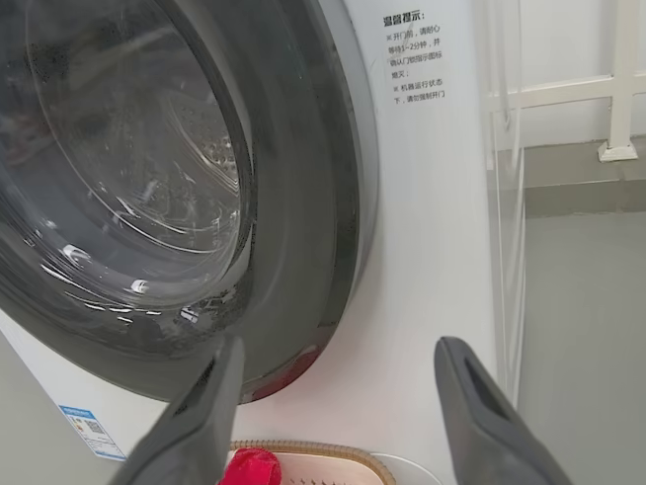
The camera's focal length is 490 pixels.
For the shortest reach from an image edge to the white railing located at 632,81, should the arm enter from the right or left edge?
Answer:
right
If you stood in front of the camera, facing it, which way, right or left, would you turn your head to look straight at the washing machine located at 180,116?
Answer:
right
